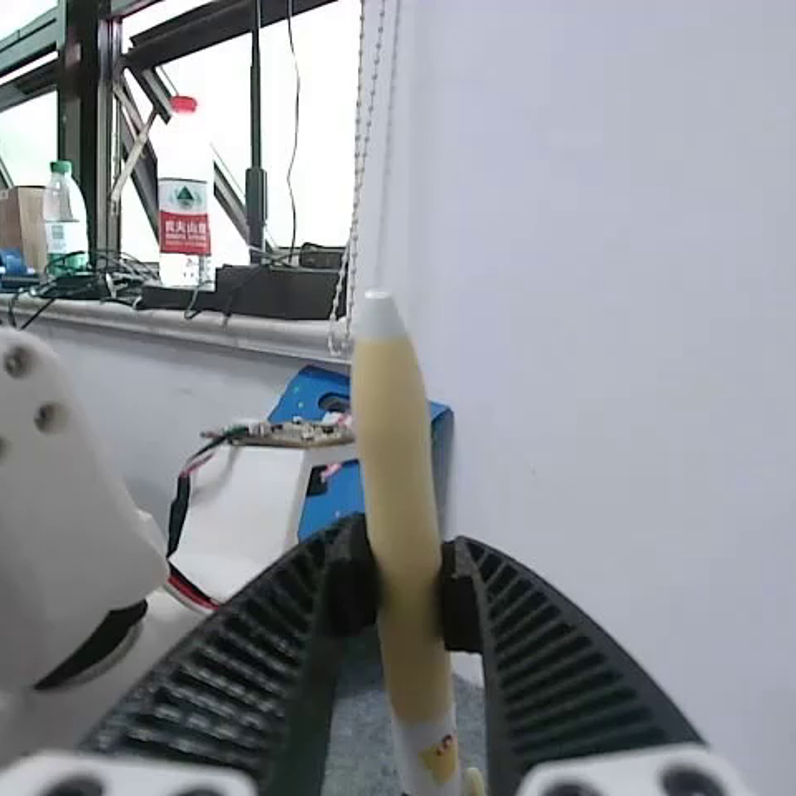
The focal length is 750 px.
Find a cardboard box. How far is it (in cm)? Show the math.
Pixel: (19, 224)
Edge pixels: (22, 186), (22, 256)
Apparent size = 256 - 186 = 70 px
Actual size: about 10.3 cm
Depth = focal length * actual size / apparent size = 750 * 10.3 / 70 = 110.4 cm
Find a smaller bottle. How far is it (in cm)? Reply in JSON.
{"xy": [65, 203], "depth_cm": 105.0}
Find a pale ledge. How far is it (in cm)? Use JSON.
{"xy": [115, 317], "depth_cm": 92.6}
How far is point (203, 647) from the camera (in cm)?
9.0
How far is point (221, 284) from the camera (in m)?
0.808
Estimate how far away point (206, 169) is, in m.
0.923
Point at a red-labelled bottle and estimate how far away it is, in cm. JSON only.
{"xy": [183, 184], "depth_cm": 91.3}
